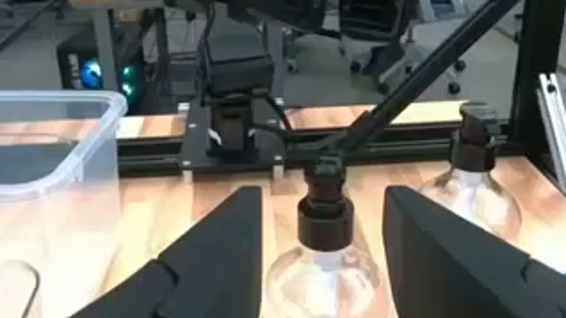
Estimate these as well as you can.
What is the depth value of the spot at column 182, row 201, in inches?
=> Roughly 25.1 inches from the viewpoint.
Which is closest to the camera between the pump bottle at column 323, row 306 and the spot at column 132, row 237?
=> The pump bottle at column 323, row 306, it seems.
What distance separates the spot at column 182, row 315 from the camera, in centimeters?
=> Looks like 6.2 centimeters.
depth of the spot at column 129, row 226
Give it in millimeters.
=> I'd say 597 millimeters.
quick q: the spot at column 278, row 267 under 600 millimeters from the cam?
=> yep
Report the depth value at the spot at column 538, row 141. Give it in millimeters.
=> The spot at column 538, row 141 sits about 689 millimeters away.
